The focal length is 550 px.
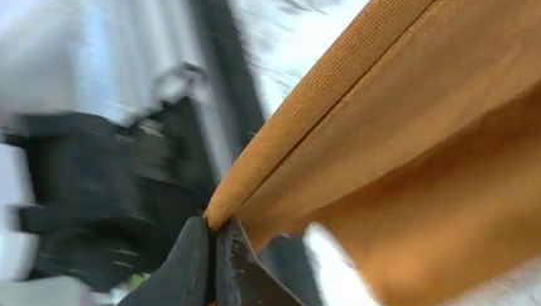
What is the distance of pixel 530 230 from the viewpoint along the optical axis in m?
0.268

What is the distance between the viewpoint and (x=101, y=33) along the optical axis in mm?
482

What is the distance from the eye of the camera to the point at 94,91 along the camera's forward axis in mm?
472

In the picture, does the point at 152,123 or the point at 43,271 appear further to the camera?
the point at 152,123

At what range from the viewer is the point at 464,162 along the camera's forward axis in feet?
0.911

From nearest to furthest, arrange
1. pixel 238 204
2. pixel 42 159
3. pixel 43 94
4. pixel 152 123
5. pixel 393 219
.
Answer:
pixel 238 204, pixel 42 159, pixel 393 219, pixel 152 123, pixel 43 94

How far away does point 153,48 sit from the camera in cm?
44.3

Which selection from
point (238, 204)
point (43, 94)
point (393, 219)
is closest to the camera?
point (238, 204)

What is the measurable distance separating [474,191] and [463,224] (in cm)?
1.7

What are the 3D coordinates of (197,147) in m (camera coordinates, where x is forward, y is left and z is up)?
(0.392, 0.054, 0.004)

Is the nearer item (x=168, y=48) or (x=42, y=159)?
(x=42, y=159)

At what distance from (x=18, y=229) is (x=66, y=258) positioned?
0.033 metres

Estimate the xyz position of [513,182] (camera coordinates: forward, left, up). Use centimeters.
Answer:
(26.9, -11.3, -1.4)

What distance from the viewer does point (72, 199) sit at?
0.255m

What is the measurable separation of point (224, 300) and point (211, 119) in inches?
12.29

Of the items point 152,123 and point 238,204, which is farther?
point 152,123

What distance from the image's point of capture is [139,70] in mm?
446

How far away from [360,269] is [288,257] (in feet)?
0.180

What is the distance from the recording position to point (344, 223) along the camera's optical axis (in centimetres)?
30.2

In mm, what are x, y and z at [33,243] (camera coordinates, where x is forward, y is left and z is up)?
(244, 111, -42)

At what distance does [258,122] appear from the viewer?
0.374m

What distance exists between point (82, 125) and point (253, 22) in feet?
0.529

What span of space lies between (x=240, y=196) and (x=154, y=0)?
362 millimetres
